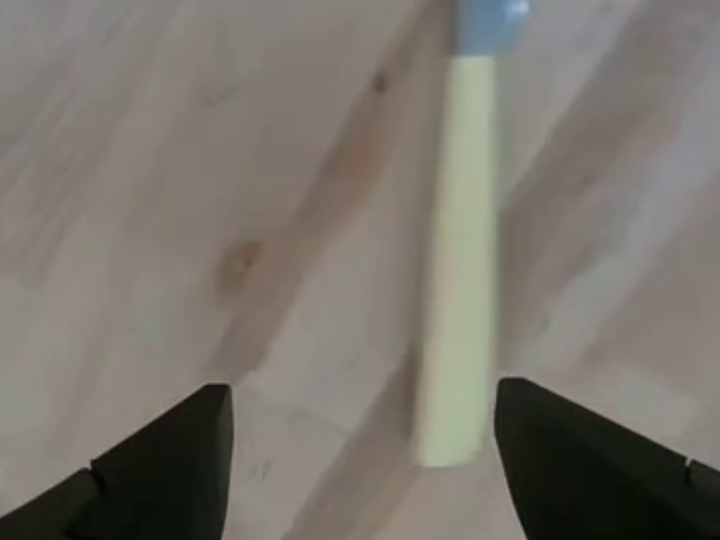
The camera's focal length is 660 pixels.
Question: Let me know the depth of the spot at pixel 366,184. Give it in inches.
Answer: 6.3

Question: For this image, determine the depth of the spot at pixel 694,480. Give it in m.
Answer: 0.072

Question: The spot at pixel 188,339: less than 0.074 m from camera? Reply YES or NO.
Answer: NO

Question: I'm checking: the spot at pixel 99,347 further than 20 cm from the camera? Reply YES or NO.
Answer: NO

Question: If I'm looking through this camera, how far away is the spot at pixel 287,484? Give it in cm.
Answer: 18.4

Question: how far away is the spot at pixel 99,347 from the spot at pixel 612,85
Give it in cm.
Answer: 14.2

